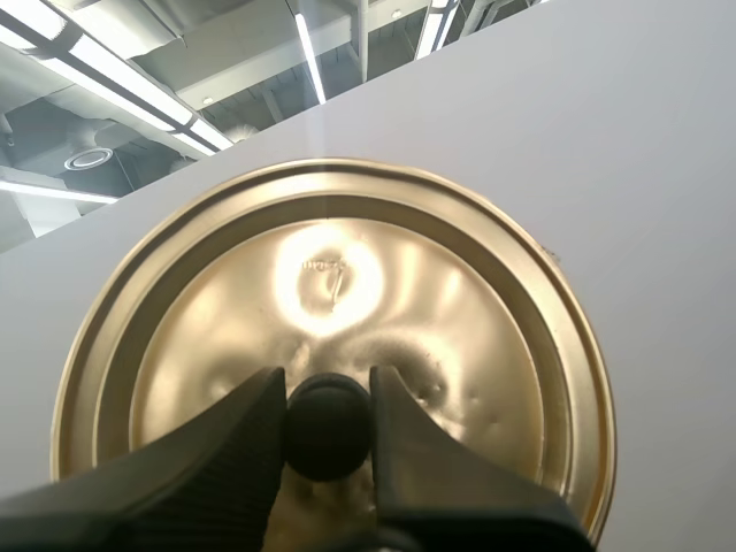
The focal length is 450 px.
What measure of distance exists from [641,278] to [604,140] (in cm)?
9.7

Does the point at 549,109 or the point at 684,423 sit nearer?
the point at 684,423

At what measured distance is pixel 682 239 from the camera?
0.28 m

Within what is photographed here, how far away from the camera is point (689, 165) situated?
0.971ft

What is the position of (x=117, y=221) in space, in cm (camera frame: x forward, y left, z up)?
(28.7, 16.5, 3.1)

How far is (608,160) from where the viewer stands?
0.981 ft

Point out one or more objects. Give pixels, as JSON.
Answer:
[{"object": "lid", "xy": [344, 289]}]

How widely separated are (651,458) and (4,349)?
380 millimetres

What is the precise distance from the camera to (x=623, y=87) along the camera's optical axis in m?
0.31

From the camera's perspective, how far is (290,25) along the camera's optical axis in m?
1.55

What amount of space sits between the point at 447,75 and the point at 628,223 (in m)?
0.16

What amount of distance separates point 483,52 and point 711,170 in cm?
17.3

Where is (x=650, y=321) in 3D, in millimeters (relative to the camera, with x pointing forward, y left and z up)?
(268, -166, -31)

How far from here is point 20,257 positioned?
0.929ft

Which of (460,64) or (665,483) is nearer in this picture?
(665,483)

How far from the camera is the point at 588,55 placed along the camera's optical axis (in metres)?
0.32

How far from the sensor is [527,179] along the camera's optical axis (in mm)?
295
